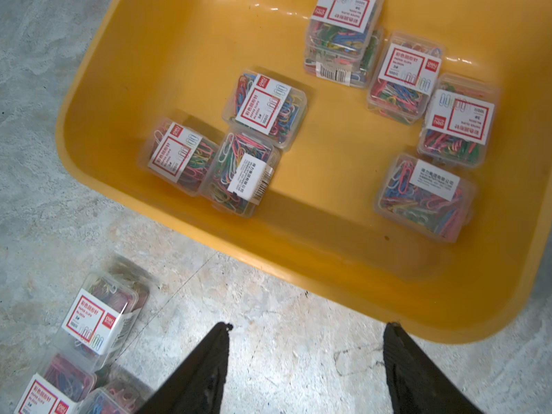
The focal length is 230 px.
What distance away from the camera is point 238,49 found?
0.853ft

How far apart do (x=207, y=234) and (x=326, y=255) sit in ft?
0.36

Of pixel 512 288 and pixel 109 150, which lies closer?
pixel 512 288

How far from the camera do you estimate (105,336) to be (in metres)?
0.22

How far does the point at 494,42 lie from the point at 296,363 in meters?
0.32

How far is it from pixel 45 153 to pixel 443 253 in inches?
16.84

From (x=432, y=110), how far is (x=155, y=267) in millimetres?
294

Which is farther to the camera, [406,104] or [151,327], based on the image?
[151,327]

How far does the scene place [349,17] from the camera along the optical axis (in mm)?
189

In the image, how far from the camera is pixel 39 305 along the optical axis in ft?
0.90

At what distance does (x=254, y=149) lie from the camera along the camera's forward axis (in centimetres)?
21.8

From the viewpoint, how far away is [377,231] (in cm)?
20.7

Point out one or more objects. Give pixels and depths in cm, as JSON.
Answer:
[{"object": "table boxes", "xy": [102, 315], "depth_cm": 22.8}]

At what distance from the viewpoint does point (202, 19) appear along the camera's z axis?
0.27m

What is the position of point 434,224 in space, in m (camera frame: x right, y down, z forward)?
(0.132, 0.014, 0.180)

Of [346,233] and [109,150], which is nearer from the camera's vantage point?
[346,233]

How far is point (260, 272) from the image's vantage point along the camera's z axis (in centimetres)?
22.9

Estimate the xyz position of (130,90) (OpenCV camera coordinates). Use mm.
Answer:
(-143, -109, 250)
